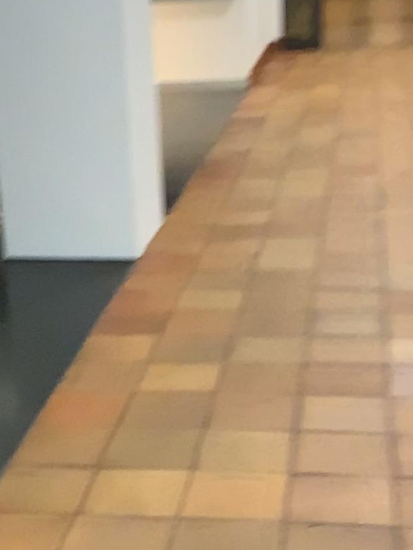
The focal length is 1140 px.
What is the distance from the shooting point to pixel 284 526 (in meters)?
2.54

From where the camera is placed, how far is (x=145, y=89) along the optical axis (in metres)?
4.66

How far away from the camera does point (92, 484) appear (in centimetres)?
276

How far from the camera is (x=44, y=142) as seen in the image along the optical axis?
15.3 feet

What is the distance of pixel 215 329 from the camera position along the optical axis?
3753mm

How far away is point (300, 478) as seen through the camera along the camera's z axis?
2.75m

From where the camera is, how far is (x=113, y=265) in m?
4.50

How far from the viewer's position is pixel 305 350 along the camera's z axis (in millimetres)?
3534

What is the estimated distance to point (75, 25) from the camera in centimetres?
449
